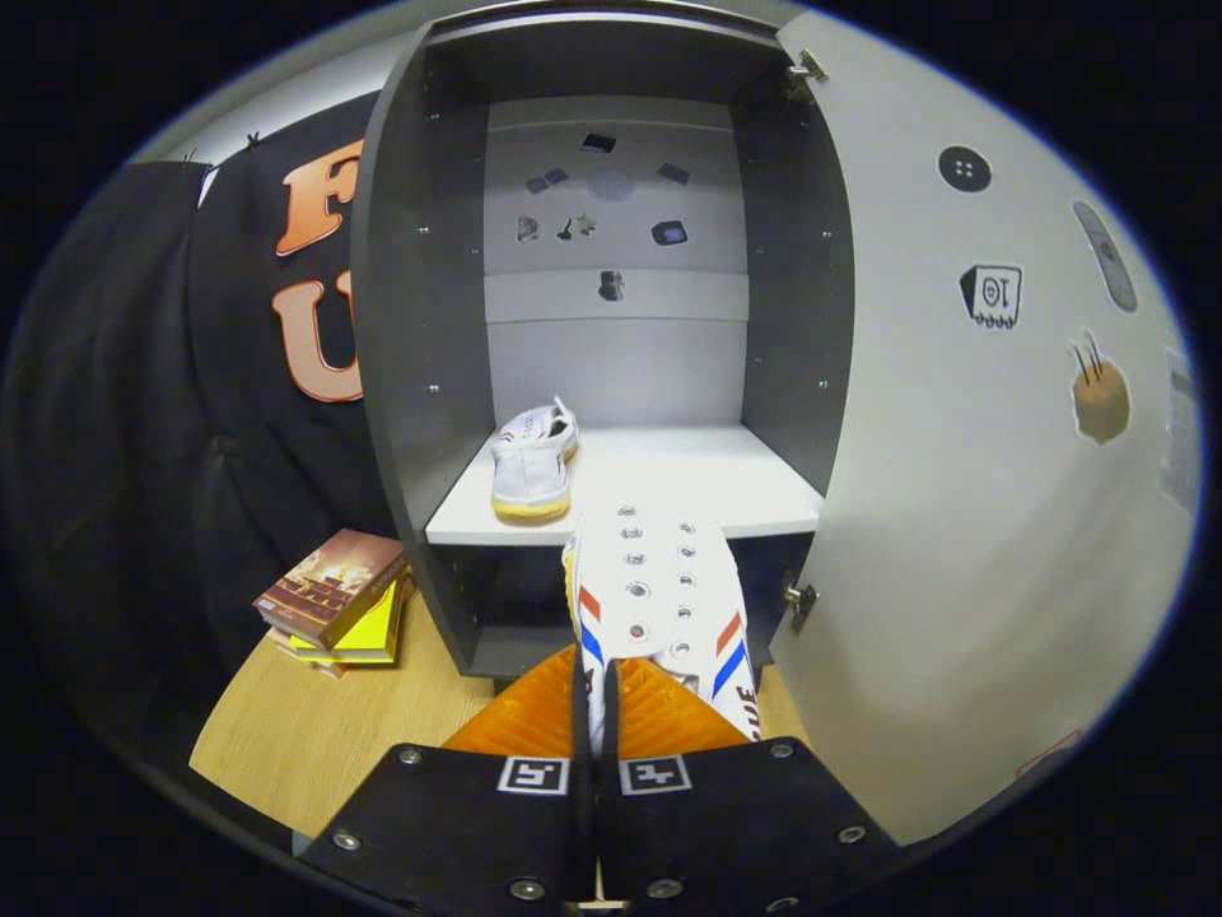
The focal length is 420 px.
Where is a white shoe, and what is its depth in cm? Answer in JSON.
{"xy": [537, 441], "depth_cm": 35.2}
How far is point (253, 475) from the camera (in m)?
0.674
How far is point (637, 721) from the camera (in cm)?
9.1
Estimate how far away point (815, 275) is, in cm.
29.9
